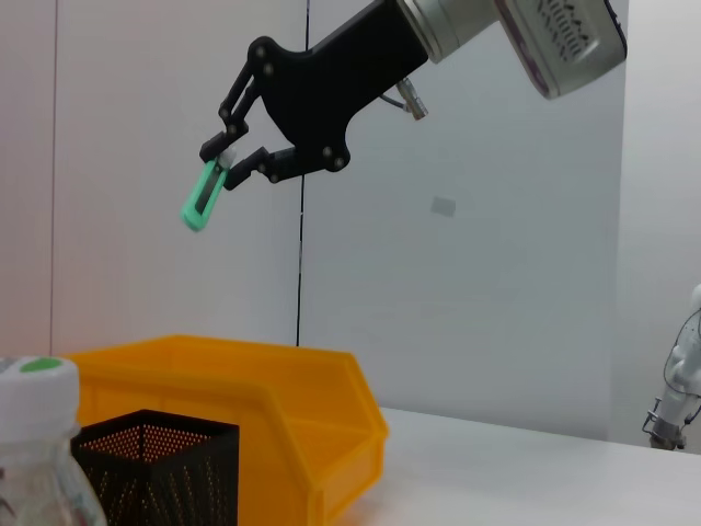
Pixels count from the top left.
Please report how much more distance separates the camera from point (536, 96) than from point (71, 157). Give it in inches.
Around 9.0 inches

I want to know how far point (477, 297) is from the camera. Give it in inches.
Around 32.4 inches

I'd like the distance from the camera to point (440, 289). Give it in inches.
Around 33.0 inches

distance point (73, 347) and point (156, 333)
Give it in inches.
Around 4.0 inches

